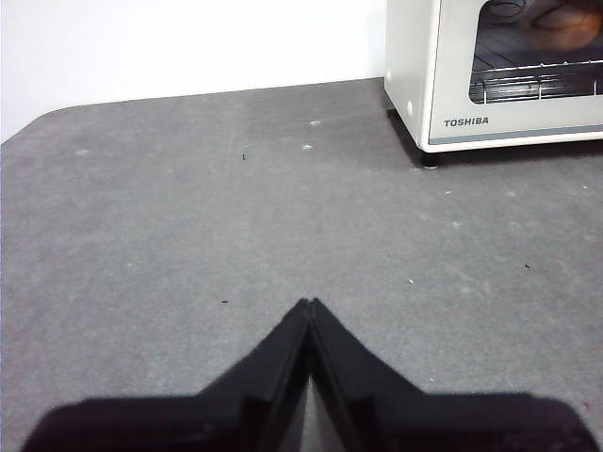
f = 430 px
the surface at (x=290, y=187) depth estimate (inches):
17
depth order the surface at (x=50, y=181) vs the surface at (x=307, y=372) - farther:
surface at (x=50, y=181)
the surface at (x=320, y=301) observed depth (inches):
12
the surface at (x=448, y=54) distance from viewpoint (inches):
14
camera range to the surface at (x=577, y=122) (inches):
16
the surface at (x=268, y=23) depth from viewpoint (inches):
27
